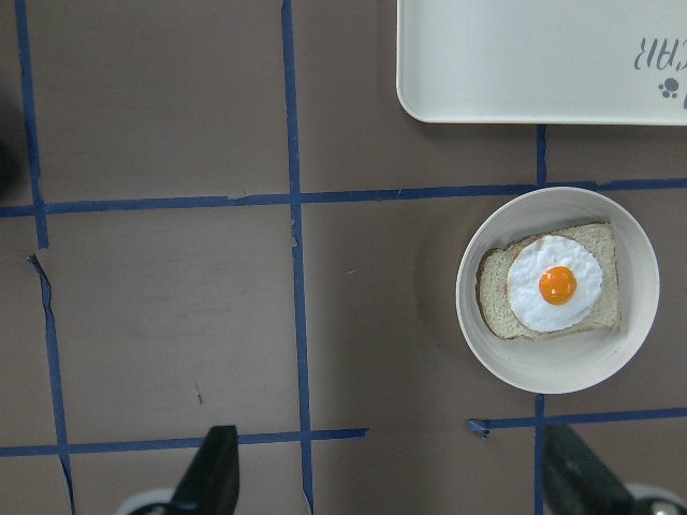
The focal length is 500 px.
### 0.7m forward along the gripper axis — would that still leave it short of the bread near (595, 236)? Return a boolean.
false

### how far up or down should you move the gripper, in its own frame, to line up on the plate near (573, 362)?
down 83mm

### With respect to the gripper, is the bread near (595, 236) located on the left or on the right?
right

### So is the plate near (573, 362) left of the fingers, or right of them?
right

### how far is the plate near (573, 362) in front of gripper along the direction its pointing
332mm

